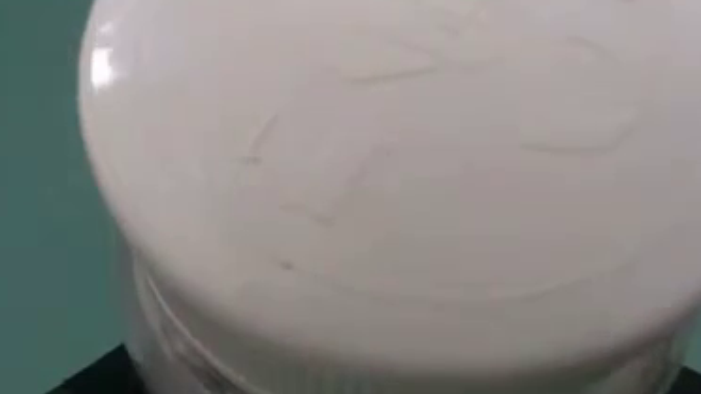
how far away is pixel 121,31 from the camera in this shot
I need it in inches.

Roughly 2.4 in.

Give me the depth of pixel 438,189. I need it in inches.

2.2 in, roughly.

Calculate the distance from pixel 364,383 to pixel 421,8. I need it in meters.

Best guess: 0.037 m.

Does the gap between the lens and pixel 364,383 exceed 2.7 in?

No

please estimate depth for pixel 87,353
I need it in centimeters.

Close to 24.2 cm.

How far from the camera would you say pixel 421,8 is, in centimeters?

Maybe 6.3 cm.

